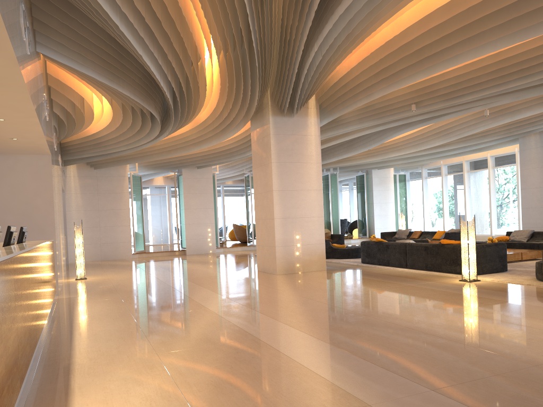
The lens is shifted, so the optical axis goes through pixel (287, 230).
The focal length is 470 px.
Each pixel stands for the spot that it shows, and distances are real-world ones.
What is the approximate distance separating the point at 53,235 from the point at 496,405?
810 centimetres

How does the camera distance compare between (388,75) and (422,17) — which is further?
(388,75)

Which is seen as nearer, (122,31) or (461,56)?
(122,31)

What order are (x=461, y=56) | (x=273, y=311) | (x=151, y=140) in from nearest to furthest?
(x=273, y=311)
(x=461, y=56)
(x=151, y=140)

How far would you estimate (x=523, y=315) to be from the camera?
528 centimetres

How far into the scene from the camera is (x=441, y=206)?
22.4 meters

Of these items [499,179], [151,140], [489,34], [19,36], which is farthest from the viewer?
[499,179]

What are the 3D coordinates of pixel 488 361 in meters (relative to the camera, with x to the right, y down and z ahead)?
(1.58, 1.03, 3.70)

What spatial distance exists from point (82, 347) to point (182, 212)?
49.7ft

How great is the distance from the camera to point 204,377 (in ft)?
11.9

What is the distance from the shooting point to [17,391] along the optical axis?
2902mm

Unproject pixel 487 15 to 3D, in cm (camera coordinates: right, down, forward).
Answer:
(271, -292, 638)

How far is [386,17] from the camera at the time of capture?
659cm

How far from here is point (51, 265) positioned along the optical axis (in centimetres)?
687

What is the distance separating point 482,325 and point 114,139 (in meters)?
11.7

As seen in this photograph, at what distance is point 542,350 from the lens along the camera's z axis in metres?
3.93

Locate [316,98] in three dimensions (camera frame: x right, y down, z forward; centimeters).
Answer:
(65, -301, 1074)

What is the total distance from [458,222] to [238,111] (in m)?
13.9

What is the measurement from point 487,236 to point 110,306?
54.8 feet

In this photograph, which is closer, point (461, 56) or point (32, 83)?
point (32, 83)

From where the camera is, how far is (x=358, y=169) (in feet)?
75.8

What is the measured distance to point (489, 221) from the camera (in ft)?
65.2

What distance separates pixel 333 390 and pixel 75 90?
838 centimetres
